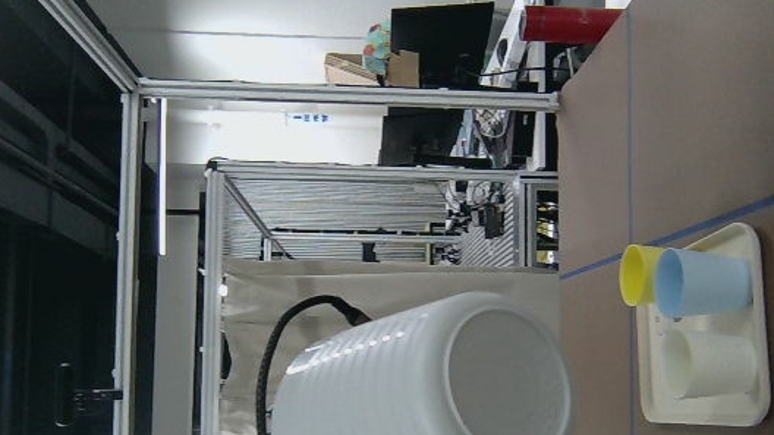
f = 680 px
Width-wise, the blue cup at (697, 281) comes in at 6.5cm.
